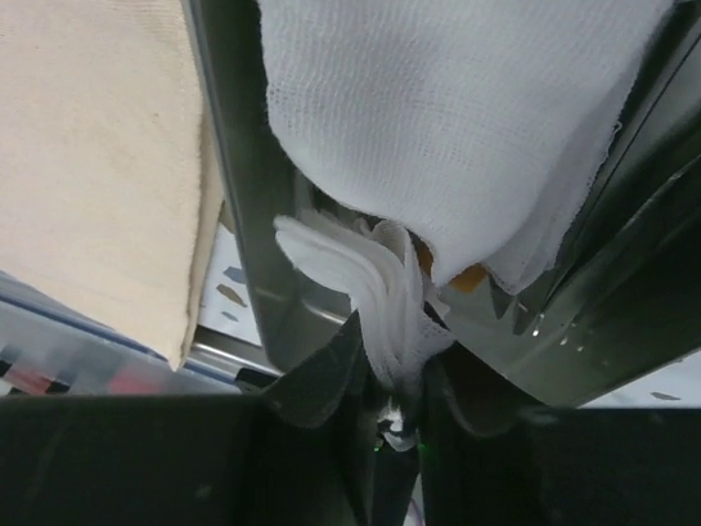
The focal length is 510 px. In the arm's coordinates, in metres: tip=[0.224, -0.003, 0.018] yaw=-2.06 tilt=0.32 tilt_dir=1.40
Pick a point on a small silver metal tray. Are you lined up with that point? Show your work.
Small silver metal tray: at (236, 189)
Where the gripper would land: (406, 278)
Error right in the picture ≈ -0.025 m
Error up in the picture ≈ 0.062 m
Picture right, in the arm's axes = (cos(yaw), sin(yaw)) = (cos(-2.06), sin(-2.06)) = (-0.470, -0.883)
Picture up, in the arm's axes = (-sin(yaw), cos(yaw)) = (0.883, -0.470)
Move = error right × picture right + error up × picture up = -0.025 × (-0.470, -0.883) + 0.062 × (0.883, -0.470) = (0.066, -0.007) m
New position = tip + move = (0.224, -0.003) + (0.066, -0.007) = (0.290, -0.010) m
Length of the move = √(0.066² + (-0.007)²) = 0.066 m
Lined up (within 0.02 m)? 0.066 ≥ 0.02, so no
